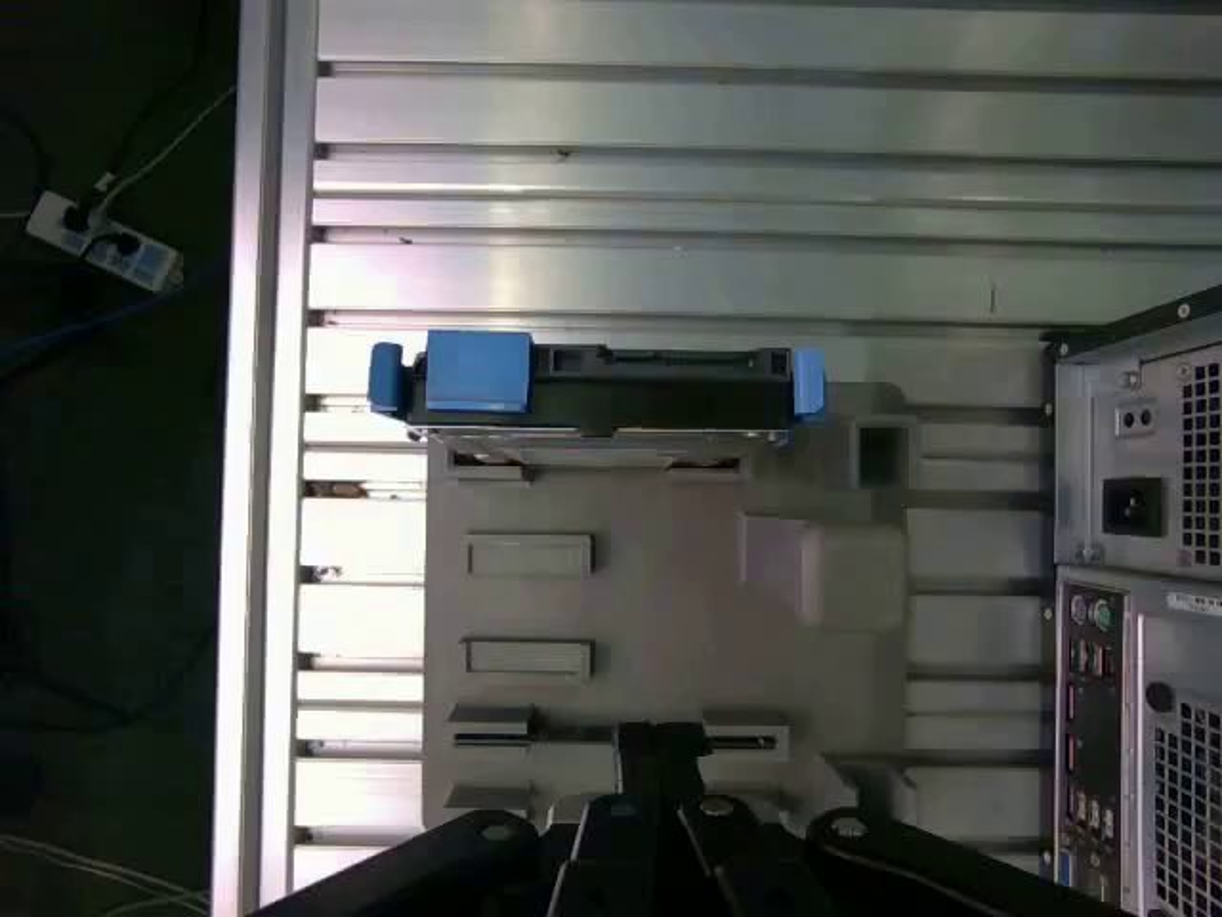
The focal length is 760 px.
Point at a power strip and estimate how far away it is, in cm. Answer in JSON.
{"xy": [155, 266], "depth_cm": 115.5}
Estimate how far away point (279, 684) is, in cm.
34.3
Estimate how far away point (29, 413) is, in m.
1.16
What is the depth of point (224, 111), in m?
1.19
